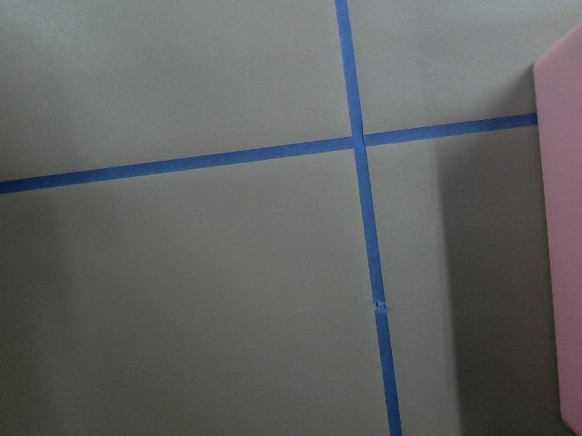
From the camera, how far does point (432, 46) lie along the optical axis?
33.9 centimetres

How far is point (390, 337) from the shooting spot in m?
0.35

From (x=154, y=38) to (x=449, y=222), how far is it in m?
0.28

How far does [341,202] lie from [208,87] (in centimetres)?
14.2

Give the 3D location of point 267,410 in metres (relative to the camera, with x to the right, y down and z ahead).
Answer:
(-0.019, 0.156, 0.349)

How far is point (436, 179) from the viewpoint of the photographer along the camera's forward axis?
342 mm

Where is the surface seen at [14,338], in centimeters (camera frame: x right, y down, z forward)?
(-23.0, 9.8, 34.9)

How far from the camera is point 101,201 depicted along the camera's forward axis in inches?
13.59

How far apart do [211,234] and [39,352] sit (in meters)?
0.17

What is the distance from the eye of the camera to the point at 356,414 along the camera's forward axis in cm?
34.8

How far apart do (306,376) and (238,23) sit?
293mm

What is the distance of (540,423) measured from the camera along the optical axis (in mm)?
346

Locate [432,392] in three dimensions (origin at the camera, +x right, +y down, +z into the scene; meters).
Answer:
(0.115, 0.142, 0.346)

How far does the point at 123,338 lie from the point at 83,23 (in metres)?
0.26

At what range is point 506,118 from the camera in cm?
34.0

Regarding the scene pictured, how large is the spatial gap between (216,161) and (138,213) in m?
0.08

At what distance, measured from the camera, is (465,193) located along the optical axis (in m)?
0.34

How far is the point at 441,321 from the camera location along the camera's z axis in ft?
1.13
